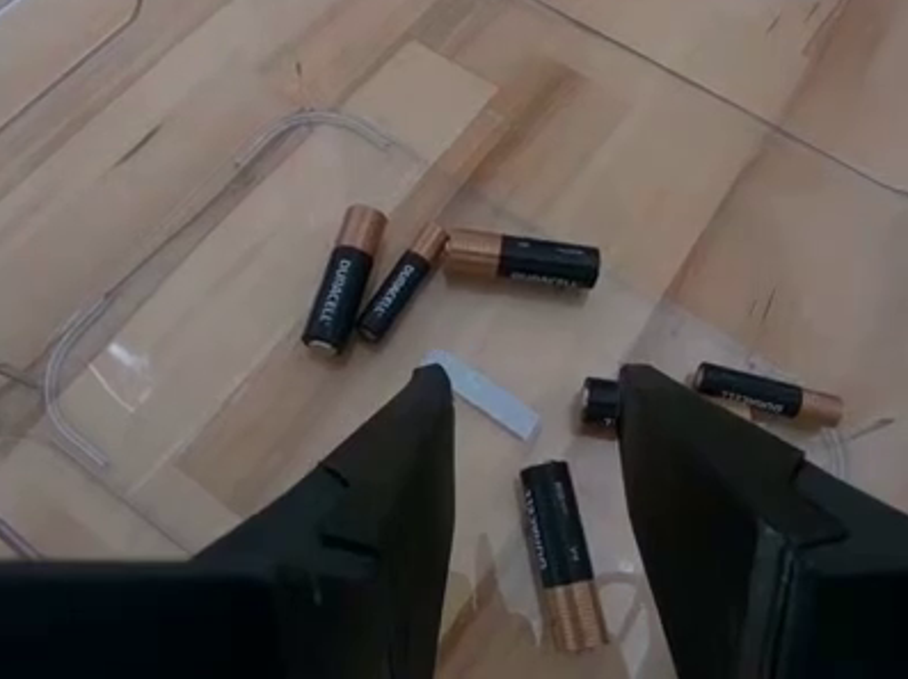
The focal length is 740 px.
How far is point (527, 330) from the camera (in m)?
0.244
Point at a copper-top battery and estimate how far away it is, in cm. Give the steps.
Position in the image: (554, 547)
Edge pixels: (530, 564), (586, 551)
Apparent size = √((586 − 530)² + (564 − 551)²) = 57 px
True size ≈ 1.6 cm
Distance = focal length × true size / apparent size = 740 × 1.6 / 57 = 20.8 cm
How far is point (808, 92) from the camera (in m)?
0.292
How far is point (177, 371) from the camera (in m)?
0.233
